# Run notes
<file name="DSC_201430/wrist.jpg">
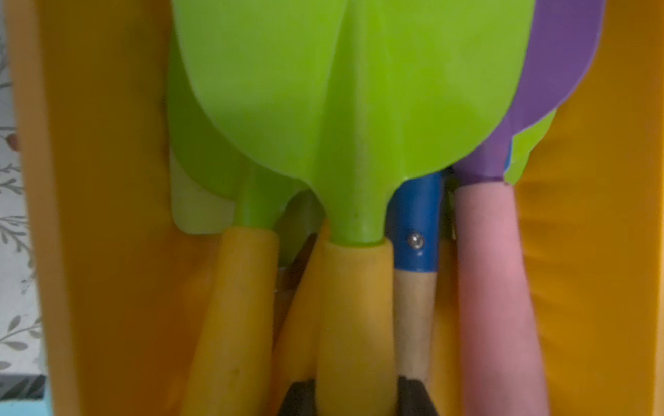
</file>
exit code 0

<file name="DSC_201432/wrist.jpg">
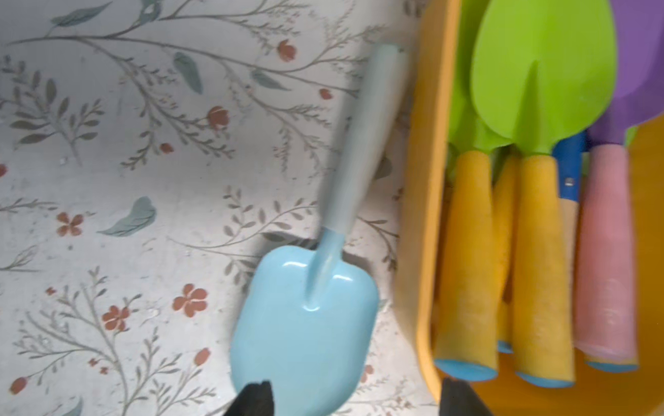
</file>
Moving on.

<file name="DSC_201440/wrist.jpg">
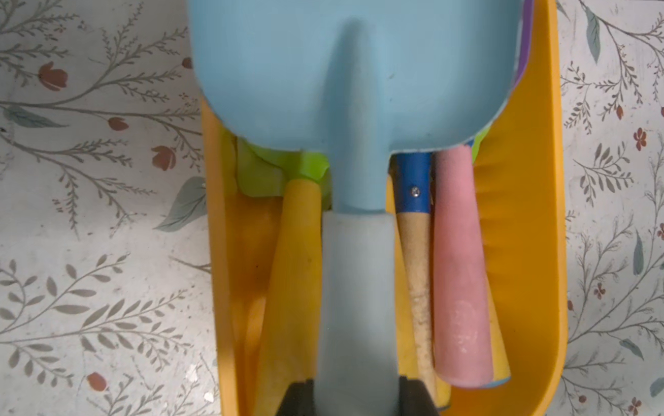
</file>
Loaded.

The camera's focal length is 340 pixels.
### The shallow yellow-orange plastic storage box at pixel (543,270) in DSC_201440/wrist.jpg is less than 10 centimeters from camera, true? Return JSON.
{"estimate": false}

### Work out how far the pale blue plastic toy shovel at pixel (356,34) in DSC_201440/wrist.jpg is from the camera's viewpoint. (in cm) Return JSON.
{"estimate_cm": 8.7}

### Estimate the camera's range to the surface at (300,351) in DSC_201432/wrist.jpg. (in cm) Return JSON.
{"estimate_cm": 19.5}

